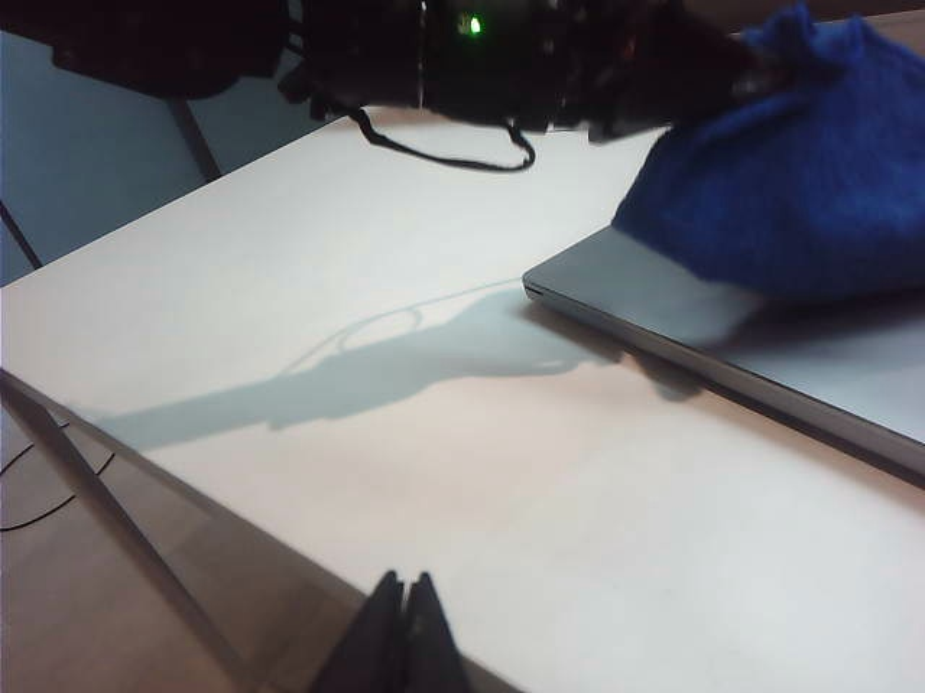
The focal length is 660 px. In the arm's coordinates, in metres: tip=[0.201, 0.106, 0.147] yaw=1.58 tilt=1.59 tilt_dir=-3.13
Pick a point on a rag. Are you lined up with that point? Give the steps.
Rag: at (789, 166)
Going straight down, the gripper lands: below the image
Offset right in the image ~ 0.133 m
Offset up in the image ~ 0.211 m
Image right, in the arm's axes = (cos(yaw), sin(yaw)) = (cos(1.58), sin(1.58)) = (-0.009, 1.000)
Image up, in the arm's axes = (-sin(yaw), cos(yaw)) = (-1.000, -0.009)
Move = offset right * image right + offset up * image up = 0.133 * (-0.009, 1.000) + 0.211 * (-1.000, -0.009) = (-0.212, 0.131) m
New position = tip + move = (0.201, 0.106) + (-0.212, 0.131) = (-0.011, 0.237) m
Length of the move = sqrt((-0.212)**2 + 0.131**2) = 0.249 m
Lined up (within 0.02 m)? 0.249 >= 0.02, so no
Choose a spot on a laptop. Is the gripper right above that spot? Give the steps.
Laptop: at (810, 355)
Going straight down, the gripper lands: below the image
Offset right in the image ~ 0.135 m
Offset up in the image ~ 0.192 m
Image right, in the arm's axes = (cos(yaw), sin(yaw)) = (cos(1.58), sin(1.58)) = (-0.009, 1.000)
Image up, in the arm's axes = (-sin(yaw), cos(yaw)) = (-1.000, -0.009)
Move = offset right * image right + offset up * image up = 0.135 * (-0.009, 1.000) + 0.192 * (-1.000, -0.009) = (-0.193, 0.133) m
New position = tip + move = (0.201, 0.106) + (-0.193, 0.133) = (0.008, 0.239) m
Length of the move = sqrt((-0.193)**2 + 0.133**2) = 0.234 m
Lined up (within 0.02 m)? 0.234 >= 0.02, so no
